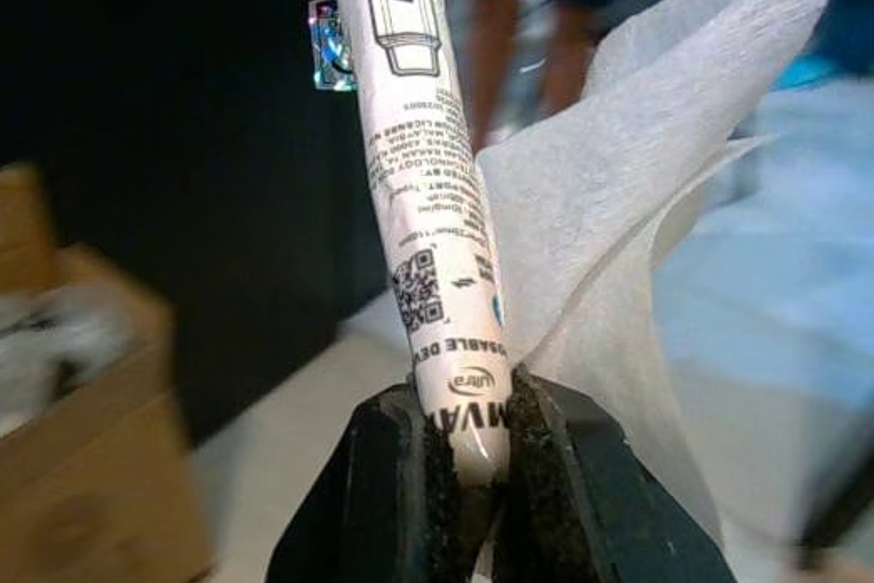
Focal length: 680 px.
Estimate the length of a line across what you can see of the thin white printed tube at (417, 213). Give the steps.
True span ≈ 1.8 cm
Opposite edges: (378, 222), (486, 199)
Span in the image = √((486 - 378)² + (222 - 199)²) = 110 px
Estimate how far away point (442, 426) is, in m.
0.086
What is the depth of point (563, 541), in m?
0.064
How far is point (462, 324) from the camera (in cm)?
9.2
